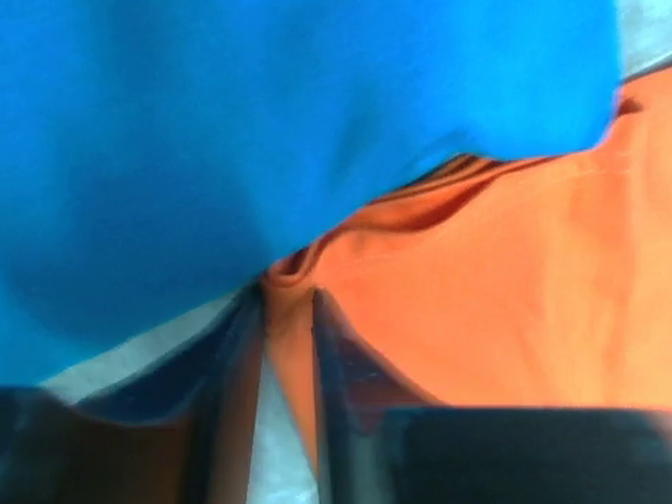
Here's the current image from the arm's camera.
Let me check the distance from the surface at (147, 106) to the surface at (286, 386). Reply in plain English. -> roughly 104mm
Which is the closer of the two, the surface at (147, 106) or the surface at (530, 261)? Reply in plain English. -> The surface at (147, 106) is closer.
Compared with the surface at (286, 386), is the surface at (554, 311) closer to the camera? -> no
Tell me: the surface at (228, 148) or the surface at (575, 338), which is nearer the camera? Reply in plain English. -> The surface at (228, 148) is in front.
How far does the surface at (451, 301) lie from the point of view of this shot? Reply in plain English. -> Roughly 181mm.
